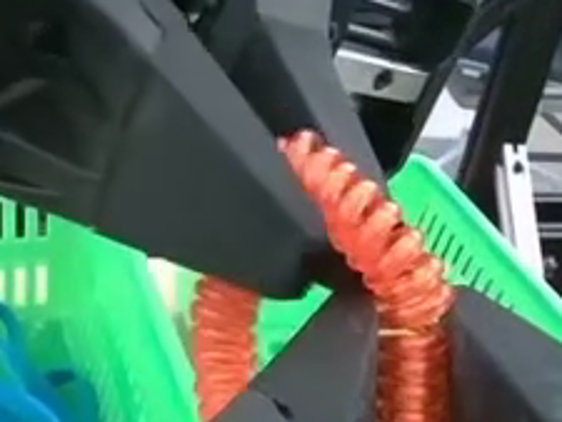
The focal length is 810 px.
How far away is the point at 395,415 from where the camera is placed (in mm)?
98

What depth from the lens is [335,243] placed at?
10.4 cm

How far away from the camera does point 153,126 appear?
114 mm

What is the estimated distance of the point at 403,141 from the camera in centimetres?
22.5

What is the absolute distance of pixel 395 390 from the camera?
0.10m

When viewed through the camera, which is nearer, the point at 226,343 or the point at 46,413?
the point at 226,343

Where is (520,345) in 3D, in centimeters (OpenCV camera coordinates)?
(2.5, 1.4, 8.4)

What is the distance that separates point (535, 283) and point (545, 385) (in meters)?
0.20

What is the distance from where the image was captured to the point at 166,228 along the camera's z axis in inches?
4.53

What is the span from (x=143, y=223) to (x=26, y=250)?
171 millimetres

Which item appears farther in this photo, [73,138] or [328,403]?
[73,138]

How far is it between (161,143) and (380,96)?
11.4 centimetres

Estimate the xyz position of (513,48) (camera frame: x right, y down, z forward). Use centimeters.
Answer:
(16.4, -11.5, 55.6)

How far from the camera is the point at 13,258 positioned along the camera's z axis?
0.903ft

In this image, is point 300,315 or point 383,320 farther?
point 300,315

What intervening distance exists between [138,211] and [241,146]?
20 millimetres

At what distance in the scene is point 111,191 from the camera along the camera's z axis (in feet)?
0.40
